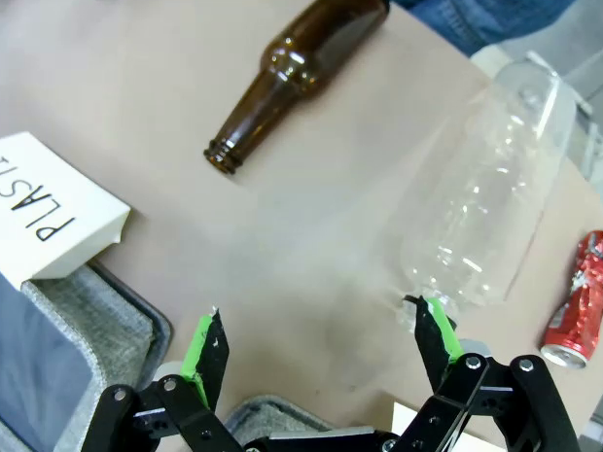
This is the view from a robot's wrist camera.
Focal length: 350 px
viewer distance to the red can at pixel (578, 299) (m) = 0.25
depth to the spot at pixel (117, 366) (m) = 0.15
depth offset the spot at pixel (140, 187) relative to the spot at pixel (74, 204) (m) = 0.06
the spot at pixel (547, 118) observed depth (m) = 0.29
the spot at pixel (601, 201) depth from viewpoint (m) = 0.30
the spot at pixel (301, 247) depth value (m) = 0.25
the red can at pixel (578, 299) to the spot at pixel (547, 118) straight line (m) = 0.18
